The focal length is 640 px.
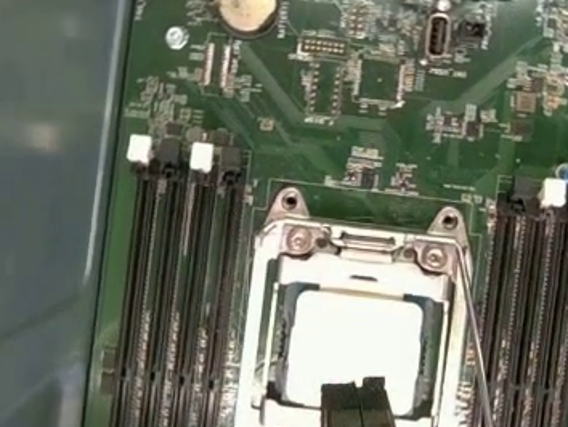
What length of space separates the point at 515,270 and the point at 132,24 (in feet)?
0.52

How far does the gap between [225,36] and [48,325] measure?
4.31 inches

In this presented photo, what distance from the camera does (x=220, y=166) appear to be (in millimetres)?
208

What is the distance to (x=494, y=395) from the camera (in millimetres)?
221

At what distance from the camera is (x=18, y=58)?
0.15 m

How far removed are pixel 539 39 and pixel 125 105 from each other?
147 mm

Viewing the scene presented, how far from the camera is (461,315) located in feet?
0.72

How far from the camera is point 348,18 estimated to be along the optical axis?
0.710 feet

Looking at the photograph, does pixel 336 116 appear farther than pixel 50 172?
Yes

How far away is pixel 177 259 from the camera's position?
22.6cm

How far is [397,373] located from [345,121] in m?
0.09

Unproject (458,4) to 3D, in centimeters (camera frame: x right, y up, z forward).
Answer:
(6.1, 7.3, 21.3)

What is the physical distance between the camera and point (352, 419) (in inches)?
5.42

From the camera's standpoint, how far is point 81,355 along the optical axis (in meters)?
0.23

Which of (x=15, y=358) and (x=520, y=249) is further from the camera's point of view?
(x=520, y=249)

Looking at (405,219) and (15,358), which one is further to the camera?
(405,219)

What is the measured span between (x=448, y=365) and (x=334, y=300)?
46 mm

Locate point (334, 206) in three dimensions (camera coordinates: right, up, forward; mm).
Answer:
(18, 3, 222)

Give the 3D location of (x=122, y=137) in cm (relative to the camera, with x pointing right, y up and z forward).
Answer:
(-5.6, 2.7, 22.4)

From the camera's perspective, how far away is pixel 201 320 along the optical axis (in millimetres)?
228

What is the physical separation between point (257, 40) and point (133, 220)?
0.07m
